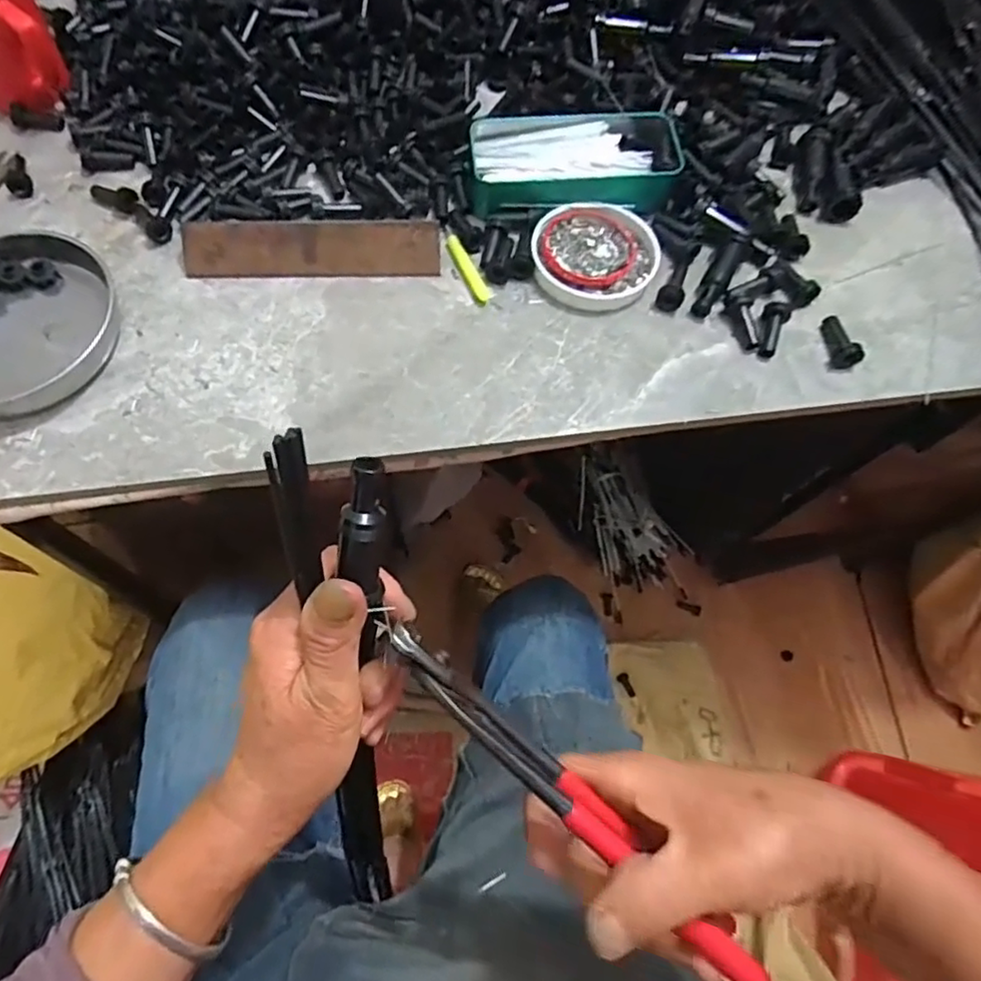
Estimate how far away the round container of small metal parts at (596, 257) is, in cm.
46.2
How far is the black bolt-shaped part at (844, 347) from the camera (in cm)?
43.5
